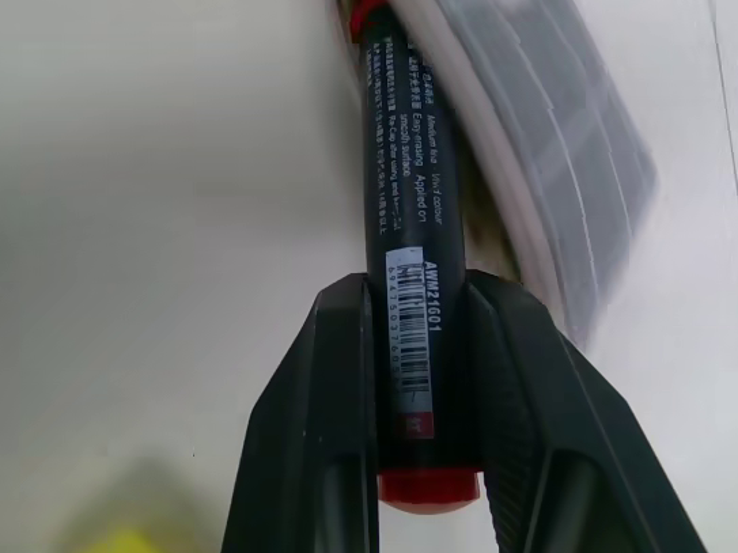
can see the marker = Yes.
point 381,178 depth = 9.7 cm.
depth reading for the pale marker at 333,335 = Not found.
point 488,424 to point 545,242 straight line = 5.2 cm.
